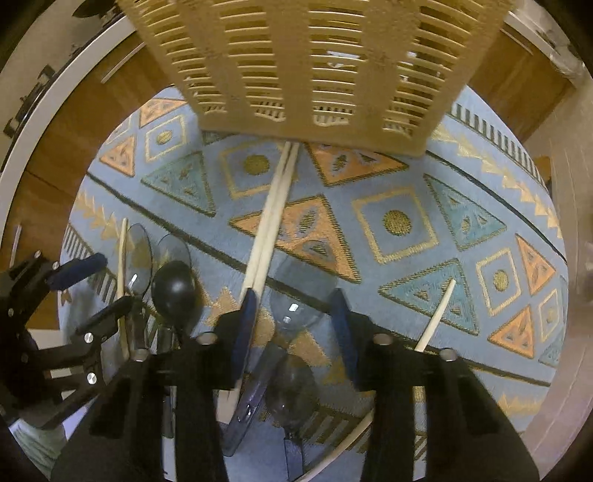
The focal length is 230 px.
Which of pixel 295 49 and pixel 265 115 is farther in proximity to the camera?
pixel 265 115

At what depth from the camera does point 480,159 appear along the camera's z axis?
0.457 ft

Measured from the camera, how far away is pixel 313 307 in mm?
130

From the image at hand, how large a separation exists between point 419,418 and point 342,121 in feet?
0.690

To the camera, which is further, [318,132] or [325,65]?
[318,132]

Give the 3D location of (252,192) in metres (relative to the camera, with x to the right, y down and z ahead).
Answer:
(-0.029, -0.033, 0.148)

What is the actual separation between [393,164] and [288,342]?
137 mm

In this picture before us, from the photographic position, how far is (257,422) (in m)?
0.116

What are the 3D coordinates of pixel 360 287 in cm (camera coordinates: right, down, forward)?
(3.9, 2.7, 13.0)

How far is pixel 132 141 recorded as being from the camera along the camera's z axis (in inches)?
6.90

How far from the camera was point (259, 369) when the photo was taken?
0.125 metres

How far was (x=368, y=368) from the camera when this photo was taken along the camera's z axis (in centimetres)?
6.7

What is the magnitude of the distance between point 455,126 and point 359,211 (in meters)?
0.133

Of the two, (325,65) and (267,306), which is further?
(267,306)

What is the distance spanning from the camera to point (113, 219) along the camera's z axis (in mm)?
158

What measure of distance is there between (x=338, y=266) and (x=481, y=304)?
0.113 metres

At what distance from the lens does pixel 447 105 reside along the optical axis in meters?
0.090
